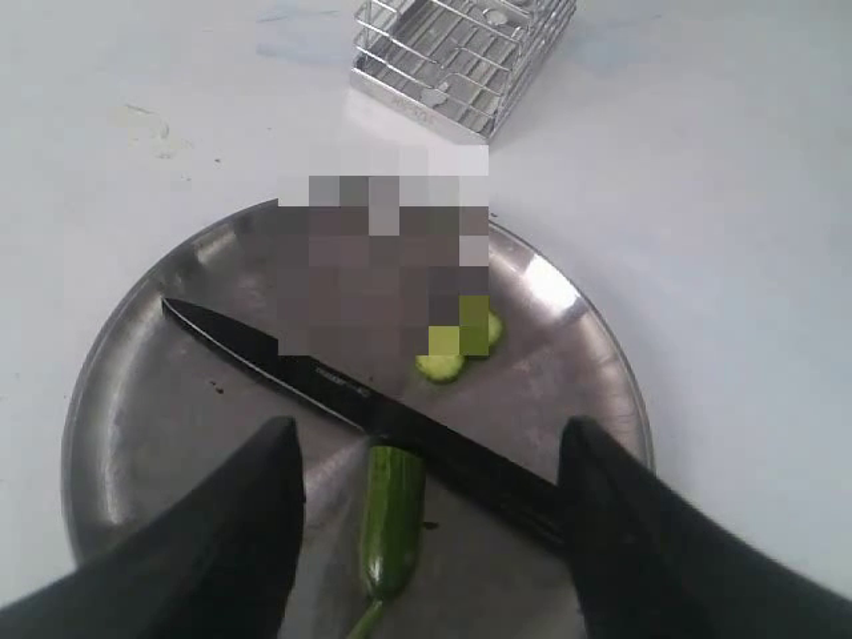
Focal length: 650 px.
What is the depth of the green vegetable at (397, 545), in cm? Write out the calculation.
Real size ≈ 2.4 cm
Edges: (360, 541), (419, 548)
Apparent size = √((419 - 360)² + (548 - 541)²) = 59 px
Depth = focal length × real size / apparent size = 650 × 2.4 / 59 = 26.4 cm
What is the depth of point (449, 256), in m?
0.38
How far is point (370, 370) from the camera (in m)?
0.33
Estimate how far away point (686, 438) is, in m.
0.34
